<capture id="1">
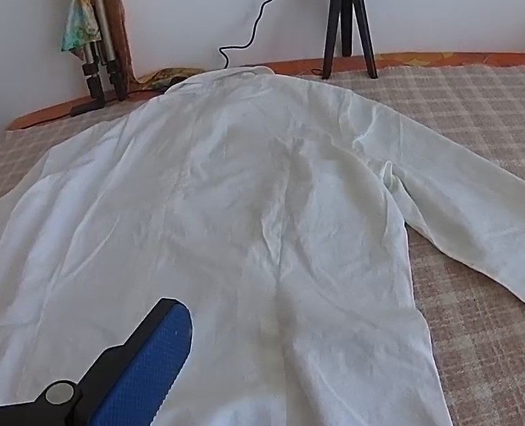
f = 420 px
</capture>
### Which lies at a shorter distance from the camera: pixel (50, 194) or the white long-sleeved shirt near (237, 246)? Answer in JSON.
{"result": "white long-sleeved shirt near (237, 246)"}

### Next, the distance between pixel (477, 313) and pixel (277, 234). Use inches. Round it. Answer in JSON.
{"result_in": 7}

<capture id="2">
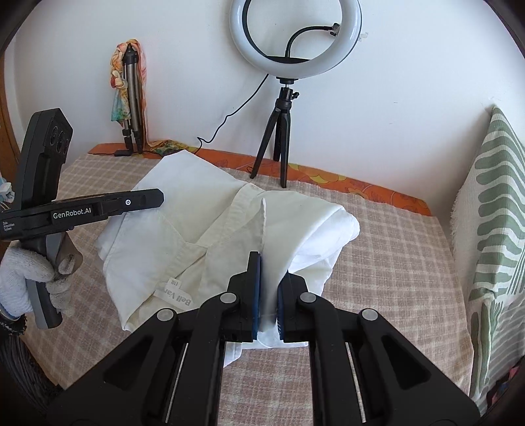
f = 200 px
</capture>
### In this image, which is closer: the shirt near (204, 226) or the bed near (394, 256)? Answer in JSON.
{"result": "shirt"}

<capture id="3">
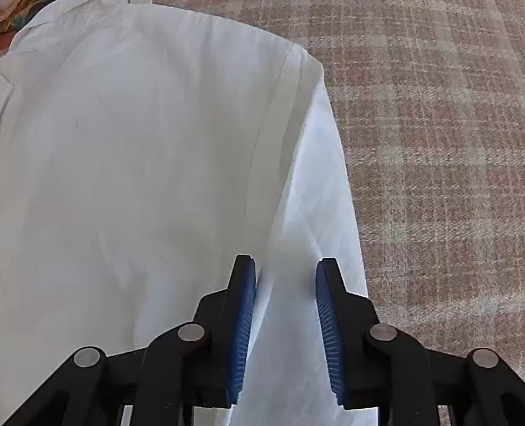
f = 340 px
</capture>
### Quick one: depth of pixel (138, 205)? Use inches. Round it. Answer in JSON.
{"result_in": 7}

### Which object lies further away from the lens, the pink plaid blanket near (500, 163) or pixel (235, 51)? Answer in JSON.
{"result": "pixel (235, 51)"}

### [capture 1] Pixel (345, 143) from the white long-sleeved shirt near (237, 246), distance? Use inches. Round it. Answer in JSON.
{"result_in": 7}

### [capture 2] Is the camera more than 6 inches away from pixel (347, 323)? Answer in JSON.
{"result": false}

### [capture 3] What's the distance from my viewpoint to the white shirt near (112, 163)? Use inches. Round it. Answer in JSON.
{"result_in": 7}

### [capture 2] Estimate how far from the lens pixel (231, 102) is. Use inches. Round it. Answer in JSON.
{"result_in": 16}

